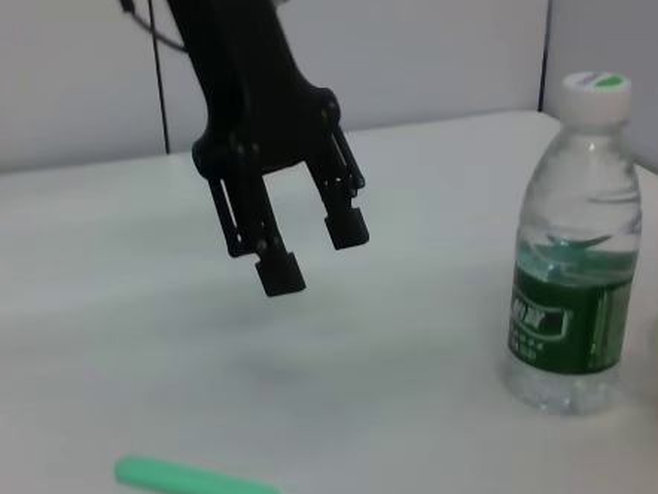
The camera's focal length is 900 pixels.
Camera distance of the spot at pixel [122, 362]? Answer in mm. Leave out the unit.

546

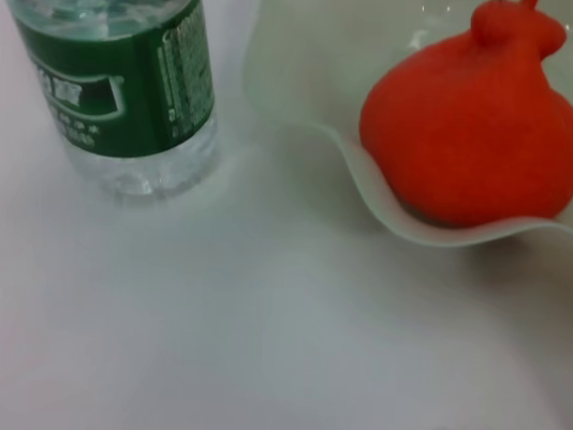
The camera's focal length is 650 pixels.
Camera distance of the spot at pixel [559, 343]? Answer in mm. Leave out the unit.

225

